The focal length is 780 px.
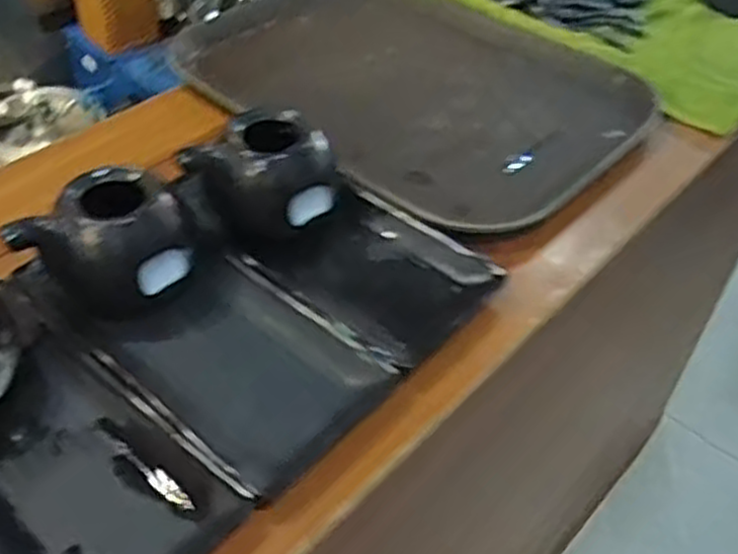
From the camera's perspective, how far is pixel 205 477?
352mm

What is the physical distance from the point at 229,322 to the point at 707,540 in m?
1.59

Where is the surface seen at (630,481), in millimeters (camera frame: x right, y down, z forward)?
(582, 456, 1726)

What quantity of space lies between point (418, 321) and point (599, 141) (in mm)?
244

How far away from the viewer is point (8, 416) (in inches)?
14.78

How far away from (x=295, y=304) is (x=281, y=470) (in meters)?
0.10

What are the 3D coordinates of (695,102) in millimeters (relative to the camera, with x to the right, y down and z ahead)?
(253, -135, 600)

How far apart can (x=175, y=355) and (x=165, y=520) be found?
0.09 meters

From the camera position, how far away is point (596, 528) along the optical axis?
1.67m

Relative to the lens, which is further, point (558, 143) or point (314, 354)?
point (558, 143)

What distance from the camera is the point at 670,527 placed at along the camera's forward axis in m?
1.69

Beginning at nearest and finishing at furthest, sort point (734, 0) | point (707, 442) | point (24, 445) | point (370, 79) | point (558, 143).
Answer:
point (24, 445) → point (558, 143) → point (370, 79) → point (734, 0) → point (707, 442)

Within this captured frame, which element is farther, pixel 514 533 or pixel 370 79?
pixel 514 533

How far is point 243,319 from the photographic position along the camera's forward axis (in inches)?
16.77

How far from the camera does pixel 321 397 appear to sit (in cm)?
39.1

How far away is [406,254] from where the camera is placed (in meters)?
0.47

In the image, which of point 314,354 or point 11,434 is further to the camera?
point 314,354

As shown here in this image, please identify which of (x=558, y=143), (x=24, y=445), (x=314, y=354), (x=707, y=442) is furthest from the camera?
(x=707, y=442)

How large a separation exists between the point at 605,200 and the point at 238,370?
0.29 m

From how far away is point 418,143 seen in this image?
1.846 feet

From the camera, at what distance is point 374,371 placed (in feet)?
1.31

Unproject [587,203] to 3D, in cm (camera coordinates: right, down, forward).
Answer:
(15.2, -5.1, 53.8)

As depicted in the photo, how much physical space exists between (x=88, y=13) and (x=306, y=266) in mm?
1294
